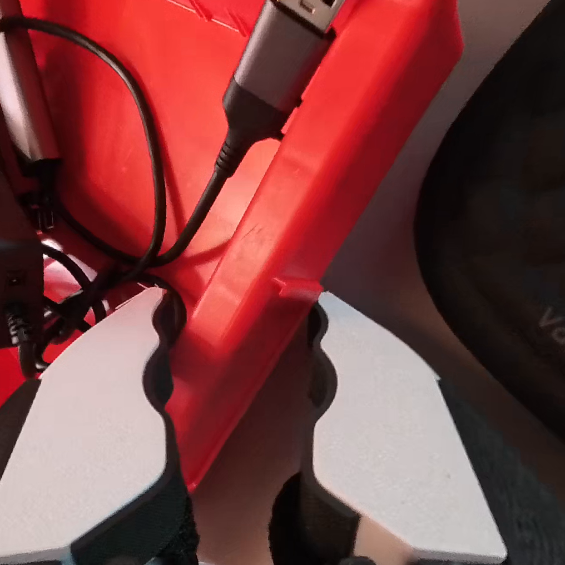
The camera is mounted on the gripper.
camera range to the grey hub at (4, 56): 7.6 inches
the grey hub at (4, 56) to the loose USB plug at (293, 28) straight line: 6.3 inches
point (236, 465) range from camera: 6.4 inches
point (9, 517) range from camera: 2.3 inches
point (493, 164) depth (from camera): 4.4 inches
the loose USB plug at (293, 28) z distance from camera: 3.9 inches
